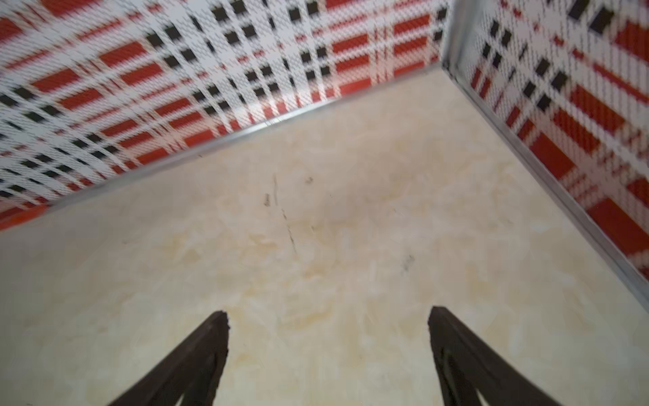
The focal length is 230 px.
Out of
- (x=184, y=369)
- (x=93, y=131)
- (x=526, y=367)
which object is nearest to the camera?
(x=184, y=369)

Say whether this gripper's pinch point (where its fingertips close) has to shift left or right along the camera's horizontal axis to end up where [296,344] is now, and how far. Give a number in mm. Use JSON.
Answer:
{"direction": "left", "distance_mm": 37}

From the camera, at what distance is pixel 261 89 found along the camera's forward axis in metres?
0.46

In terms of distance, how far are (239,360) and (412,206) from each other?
29.2 cm

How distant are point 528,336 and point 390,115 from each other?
33.9cm

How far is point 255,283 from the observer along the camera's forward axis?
1.049 feet

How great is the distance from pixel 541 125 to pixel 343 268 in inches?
14.28

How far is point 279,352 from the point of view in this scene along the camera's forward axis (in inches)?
10.85

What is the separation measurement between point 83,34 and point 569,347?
699mm

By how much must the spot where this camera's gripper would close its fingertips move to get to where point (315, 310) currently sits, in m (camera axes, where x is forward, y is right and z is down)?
(0.194, -0.016, 0.083)

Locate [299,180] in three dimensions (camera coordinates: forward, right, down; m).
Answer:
(0.385, -0.048, -0.029)

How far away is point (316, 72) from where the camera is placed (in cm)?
45.4

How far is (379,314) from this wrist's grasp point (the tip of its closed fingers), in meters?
0.20

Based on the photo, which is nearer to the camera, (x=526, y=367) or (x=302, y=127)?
(x=526, y=367)

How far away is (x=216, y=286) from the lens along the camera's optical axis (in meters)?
0.33

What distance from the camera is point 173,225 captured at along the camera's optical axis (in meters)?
0.40

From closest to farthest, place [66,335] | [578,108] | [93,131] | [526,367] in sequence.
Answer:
[526,367]
[578,108]
[66,335]
[93,131]

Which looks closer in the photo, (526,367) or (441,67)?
(526,367)

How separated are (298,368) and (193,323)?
6.35 inches

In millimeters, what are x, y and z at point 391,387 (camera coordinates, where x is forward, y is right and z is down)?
(240, 67, 187)

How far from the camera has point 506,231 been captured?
0.29m

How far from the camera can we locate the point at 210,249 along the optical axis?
360mm

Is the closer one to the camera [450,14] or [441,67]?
[450,14]

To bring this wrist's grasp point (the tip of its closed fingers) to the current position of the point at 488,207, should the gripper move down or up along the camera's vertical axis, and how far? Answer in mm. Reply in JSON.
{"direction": "up", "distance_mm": 39}

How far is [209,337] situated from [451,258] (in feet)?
0.93

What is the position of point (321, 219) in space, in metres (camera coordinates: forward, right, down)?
(0.345, -0.010, 0.029)

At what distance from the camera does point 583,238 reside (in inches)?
10.51
